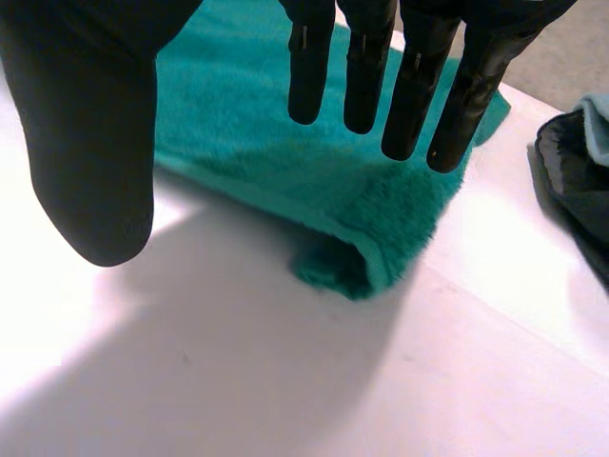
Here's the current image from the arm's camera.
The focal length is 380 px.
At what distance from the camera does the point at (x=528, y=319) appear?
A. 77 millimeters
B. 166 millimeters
B.
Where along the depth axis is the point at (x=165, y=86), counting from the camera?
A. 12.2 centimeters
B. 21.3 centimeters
B.
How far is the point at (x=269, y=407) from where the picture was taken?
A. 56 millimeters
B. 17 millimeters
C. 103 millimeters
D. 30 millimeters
C.
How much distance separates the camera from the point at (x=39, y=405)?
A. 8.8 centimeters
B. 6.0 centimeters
A.
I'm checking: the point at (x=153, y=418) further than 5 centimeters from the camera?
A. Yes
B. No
A.
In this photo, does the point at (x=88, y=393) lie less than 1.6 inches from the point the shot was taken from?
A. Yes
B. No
B.
